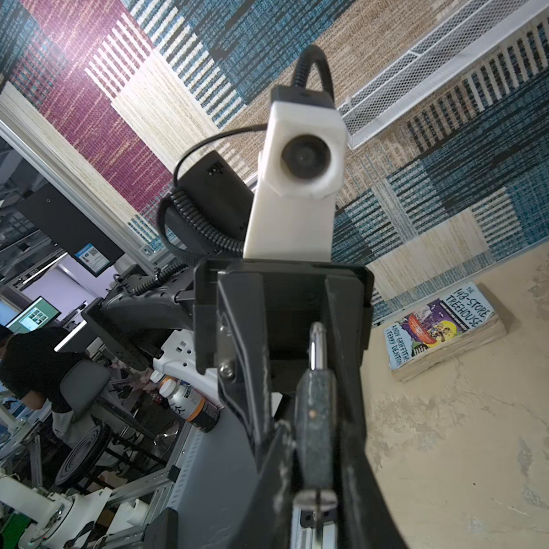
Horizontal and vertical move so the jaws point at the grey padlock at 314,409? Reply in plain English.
Needs 1mm right and 14mm up to point at the grey padlock at 314,409.
